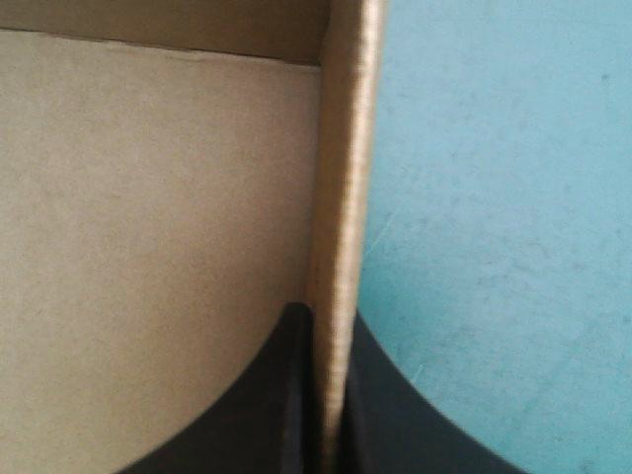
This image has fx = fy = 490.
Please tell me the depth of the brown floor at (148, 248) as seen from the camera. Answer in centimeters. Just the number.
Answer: 15.3
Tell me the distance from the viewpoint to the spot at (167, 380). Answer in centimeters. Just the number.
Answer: 16.1
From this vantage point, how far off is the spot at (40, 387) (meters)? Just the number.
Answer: 0.160
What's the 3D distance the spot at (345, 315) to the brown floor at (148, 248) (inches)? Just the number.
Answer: 3.5
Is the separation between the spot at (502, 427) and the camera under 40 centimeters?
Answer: Yep.
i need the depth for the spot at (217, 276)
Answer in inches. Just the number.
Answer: 6.1
